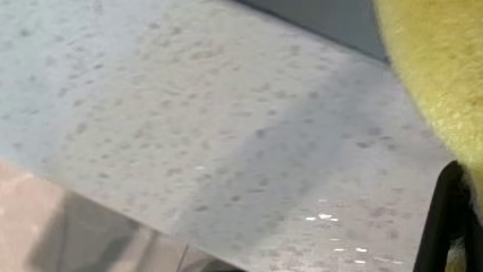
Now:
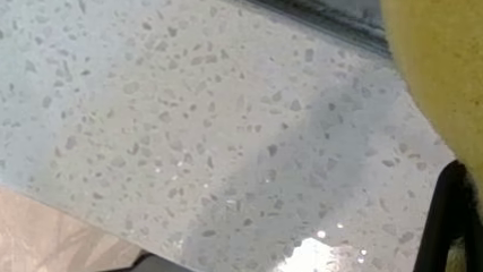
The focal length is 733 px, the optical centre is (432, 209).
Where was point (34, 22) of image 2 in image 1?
[55, 22]
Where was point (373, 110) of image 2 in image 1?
[351, 98]
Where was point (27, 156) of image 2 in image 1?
[42, 141]
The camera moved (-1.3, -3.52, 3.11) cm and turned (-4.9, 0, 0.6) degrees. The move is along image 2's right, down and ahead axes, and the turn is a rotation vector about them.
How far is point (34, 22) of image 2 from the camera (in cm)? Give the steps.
Same point in image 1: (55, 22)
Lens distortion: small
Without the rotation = (55, 22) rotated by (4.9, 0, -0.6) degrees = (43, -42)
Shift in y = -42 - 22 = -64 px
Pixels from centre = -42 - 209 = -251 px
Depth = (focal length · move down - pixels from centre · move ahead) / shift = (733 · (-3.52) - (-251) · 3.11) / (-64) = (-2580.16 - (-780.61)) / (-64) = -1799.55 / (-64) = 28.1 cm
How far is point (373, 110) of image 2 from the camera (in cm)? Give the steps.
Same point in image 1: (351, 98)
Lens distortion: small
Without the rotation = (351, 98) rotated by (4.9, 0, -0.6) degrees = (348, 34)
Shift in y = 34 - 110 = -76 px
Pixels from centre = 34 - 209 = -175 px
Depth = (focal length · move down - pixels from centre · move ahead) / shift = (733 · (-3.52) - (-175) · 3.11) / (-76) = (-2580.16 - (-544.25)) / (-76) = -2035.91 / (-76) = 26.8 cm
